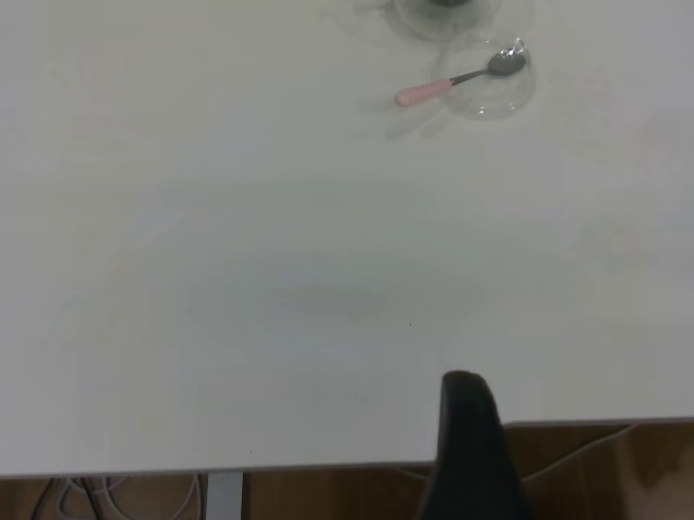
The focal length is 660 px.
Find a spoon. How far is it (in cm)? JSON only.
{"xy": [506, 62], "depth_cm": 59.1}
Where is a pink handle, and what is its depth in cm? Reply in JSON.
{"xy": [410, 96], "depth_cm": 57.4}
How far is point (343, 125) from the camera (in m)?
0.564
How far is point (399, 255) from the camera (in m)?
0.513
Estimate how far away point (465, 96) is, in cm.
57.7
